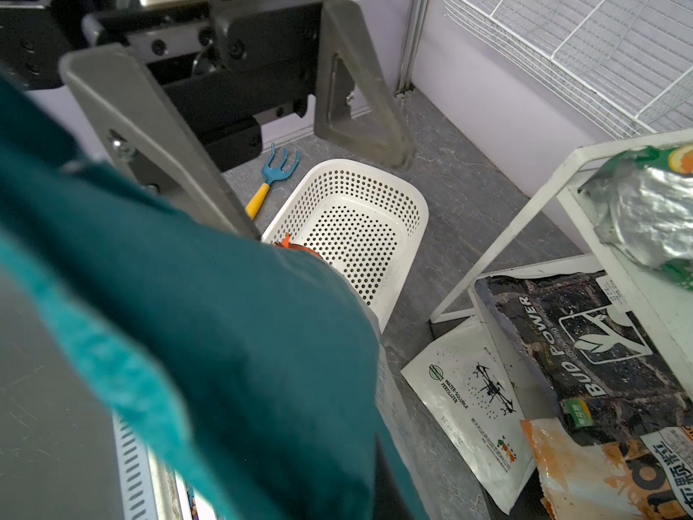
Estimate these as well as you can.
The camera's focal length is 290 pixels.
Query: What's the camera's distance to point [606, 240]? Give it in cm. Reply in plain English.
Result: Depth: 18.6 centimeters.
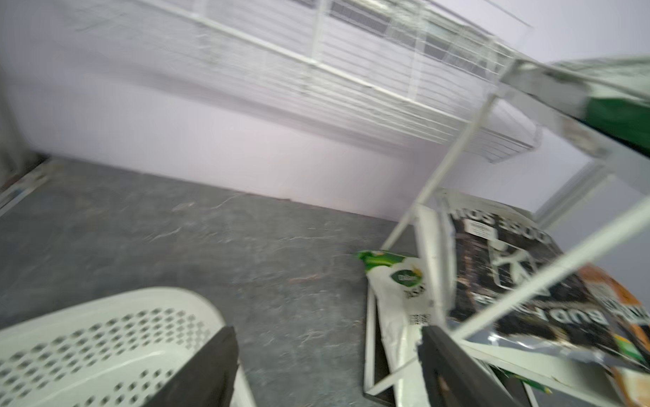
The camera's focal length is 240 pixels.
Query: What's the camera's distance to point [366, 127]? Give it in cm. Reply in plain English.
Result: Depth: 48.3 centimeters.
